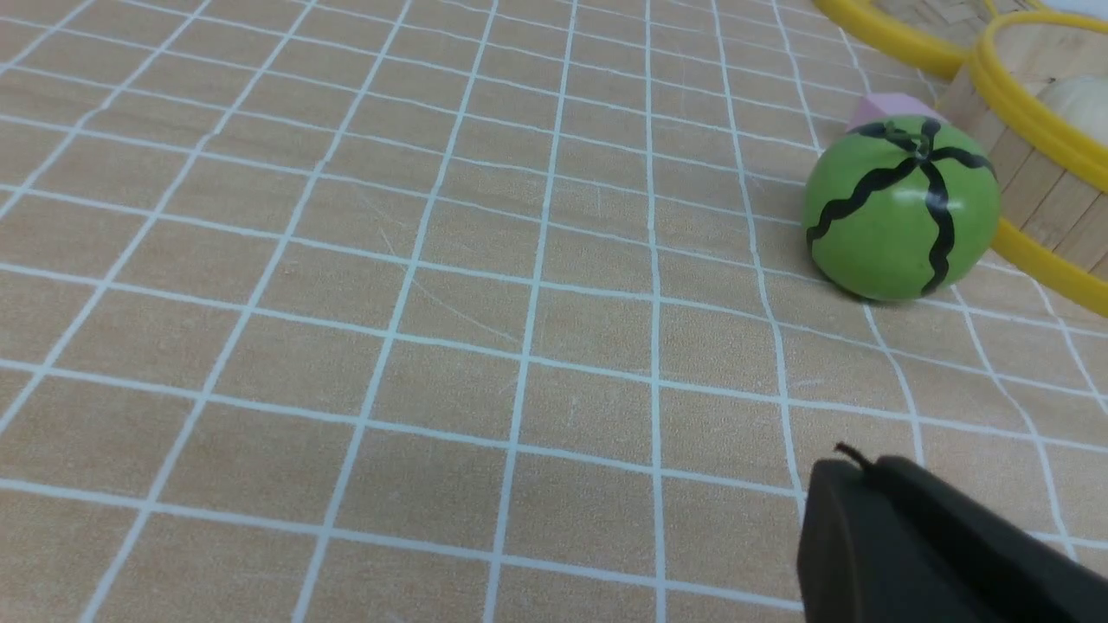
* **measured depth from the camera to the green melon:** 0.292 m
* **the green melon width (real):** 0.072 m
